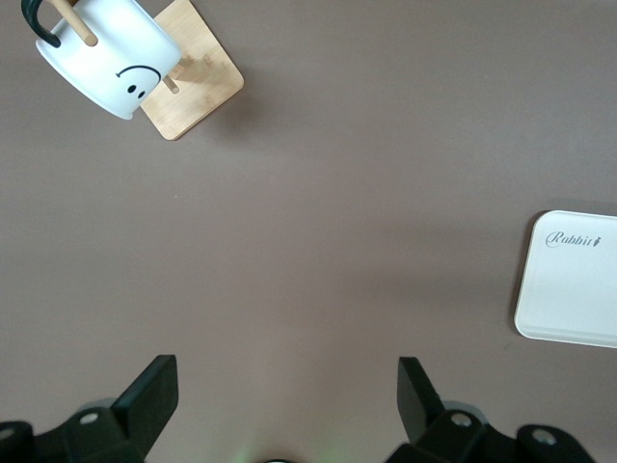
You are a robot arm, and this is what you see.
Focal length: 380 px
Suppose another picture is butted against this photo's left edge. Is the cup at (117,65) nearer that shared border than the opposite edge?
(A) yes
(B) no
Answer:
(A)
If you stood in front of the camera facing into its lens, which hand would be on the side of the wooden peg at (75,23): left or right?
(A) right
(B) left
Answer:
(A)
